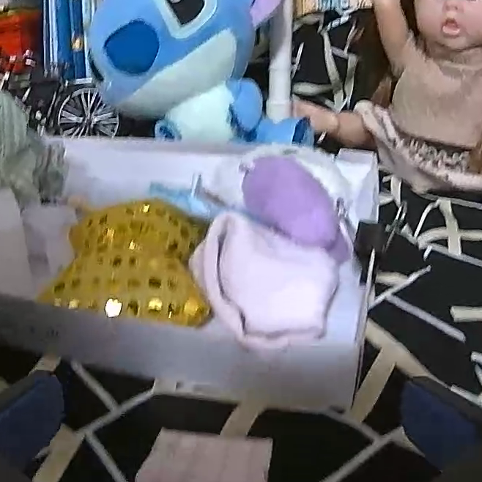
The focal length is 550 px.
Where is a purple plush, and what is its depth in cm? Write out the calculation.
Location: (286, 197)
Endpoints: (246, 173), (342, 227)
Size in pixels = sqrt((342 - 246)**2 + (227 - 173)**2) = 110 px
Physical size ~ 5.9 cm
Distance from the camera = focal length * physical size / size in pixels = 550 * 5.9 / 110 = 29.5 cm
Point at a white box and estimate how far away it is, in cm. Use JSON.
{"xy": [204, 362], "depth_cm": 21.8}
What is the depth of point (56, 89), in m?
0.511
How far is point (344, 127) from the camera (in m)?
0.461
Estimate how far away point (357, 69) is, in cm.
48.4
